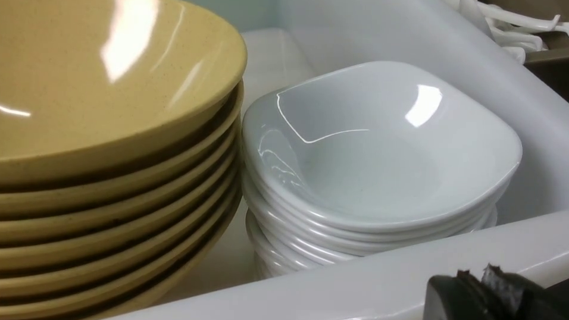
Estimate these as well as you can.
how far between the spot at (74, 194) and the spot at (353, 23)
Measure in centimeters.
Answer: 33.8
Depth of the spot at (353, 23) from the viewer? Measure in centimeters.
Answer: 49.3
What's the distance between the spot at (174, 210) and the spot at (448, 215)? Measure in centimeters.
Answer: 12.8
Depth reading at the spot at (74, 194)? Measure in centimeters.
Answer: 22.3
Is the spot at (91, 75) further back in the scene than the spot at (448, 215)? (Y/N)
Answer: Y
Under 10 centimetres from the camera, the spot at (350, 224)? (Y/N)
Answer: N
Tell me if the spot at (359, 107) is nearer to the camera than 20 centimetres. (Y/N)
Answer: N
